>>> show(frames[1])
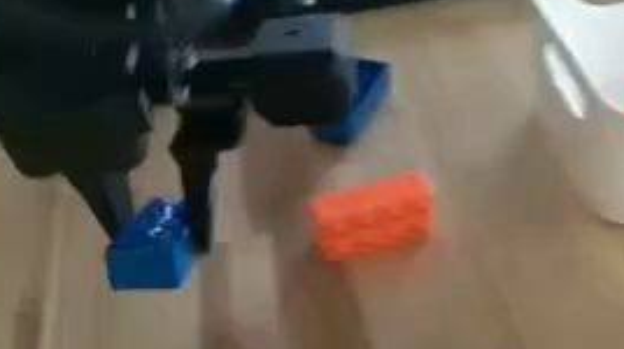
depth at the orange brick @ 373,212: 16 in.
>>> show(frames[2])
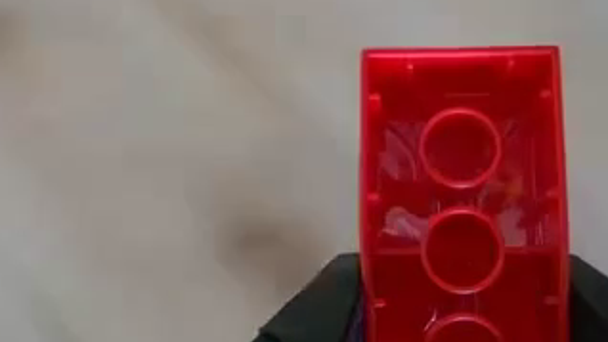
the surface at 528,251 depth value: 3 in.
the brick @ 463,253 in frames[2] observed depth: 4 in.
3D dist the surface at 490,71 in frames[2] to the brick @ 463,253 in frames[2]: 1 in.
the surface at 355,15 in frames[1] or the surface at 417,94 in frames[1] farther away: The surface at 355,15 in frames[1].
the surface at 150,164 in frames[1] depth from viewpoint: 19 in.
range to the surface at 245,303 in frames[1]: 16 in.
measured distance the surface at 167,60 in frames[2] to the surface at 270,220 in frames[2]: 2 in.
